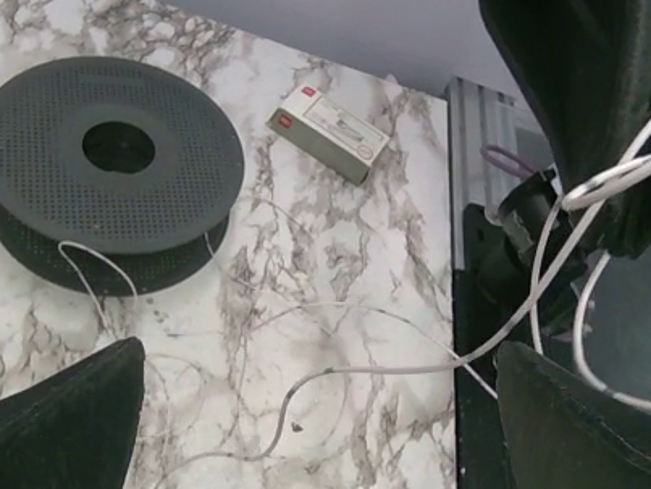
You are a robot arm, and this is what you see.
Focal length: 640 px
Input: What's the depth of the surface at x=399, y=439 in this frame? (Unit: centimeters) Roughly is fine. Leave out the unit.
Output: 52
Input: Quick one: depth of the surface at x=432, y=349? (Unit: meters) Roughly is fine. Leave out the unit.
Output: 0.58
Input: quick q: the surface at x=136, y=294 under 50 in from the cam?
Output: yes
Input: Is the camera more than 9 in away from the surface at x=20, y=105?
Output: yes
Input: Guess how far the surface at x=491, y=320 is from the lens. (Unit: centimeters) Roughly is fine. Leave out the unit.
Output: 61
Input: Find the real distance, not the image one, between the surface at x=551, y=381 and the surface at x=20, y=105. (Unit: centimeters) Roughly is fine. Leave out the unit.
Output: 49
